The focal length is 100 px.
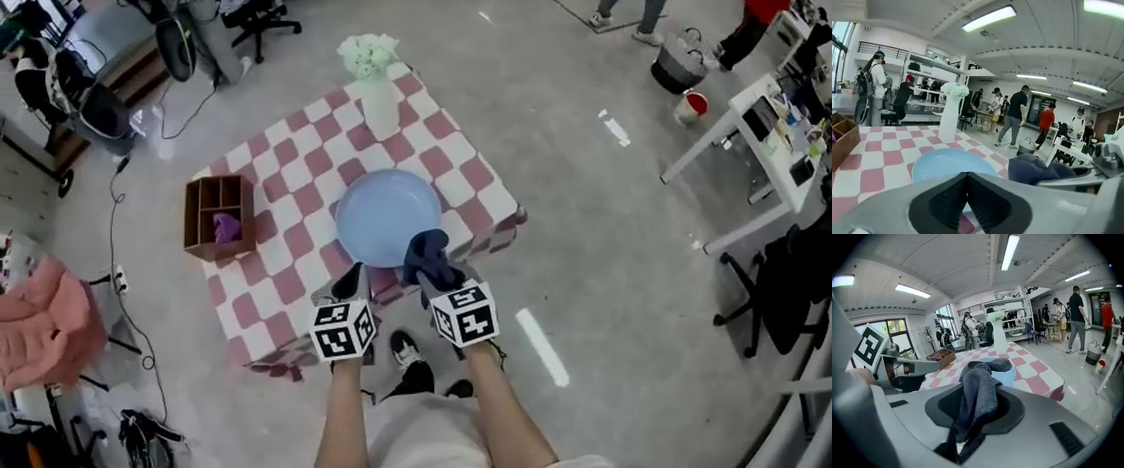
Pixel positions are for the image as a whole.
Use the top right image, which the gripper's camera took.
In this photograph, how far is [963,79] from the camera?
11.666 feet

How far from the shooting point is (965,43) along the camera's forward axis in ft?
9.53

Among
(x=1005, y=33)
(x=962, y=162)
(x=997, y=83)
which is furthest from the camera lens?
(x=997, y=83)

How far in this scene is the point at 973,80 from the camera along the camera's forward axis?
562.6 cm

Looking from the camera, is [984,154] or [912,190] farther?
[984,154]

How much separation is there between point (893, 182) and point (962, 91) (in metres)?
0.42

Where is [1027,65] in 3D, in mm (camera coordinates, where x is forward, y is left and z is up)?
(3379, -1807, 1880)

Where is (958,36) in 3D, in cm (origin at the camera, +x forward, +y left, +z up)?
(251.9, 51.7, 235.9)

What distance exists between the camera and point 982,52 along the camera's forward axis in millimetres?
3373

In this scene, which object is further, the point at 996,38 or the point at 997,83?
the point at 997,83

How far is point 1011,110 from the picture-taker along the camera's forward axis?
95.52 inches

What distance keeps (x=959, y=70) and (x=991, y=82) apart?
2660 mm

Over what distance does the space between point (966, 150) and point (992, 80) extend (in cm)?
545.7

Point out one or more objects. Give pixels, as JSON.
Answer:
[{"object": "plate", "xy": [947, 162]}, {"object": "cloth", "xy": [1037, 168]}]

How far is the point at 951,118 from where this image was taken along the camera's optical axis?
49.8 centimetres

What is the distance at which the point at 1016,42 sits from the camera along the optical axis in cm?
237.8

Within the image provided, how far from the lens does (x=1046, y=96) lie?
494.1 centimetres

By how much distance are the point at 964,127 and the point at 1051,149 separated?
3.42 meters
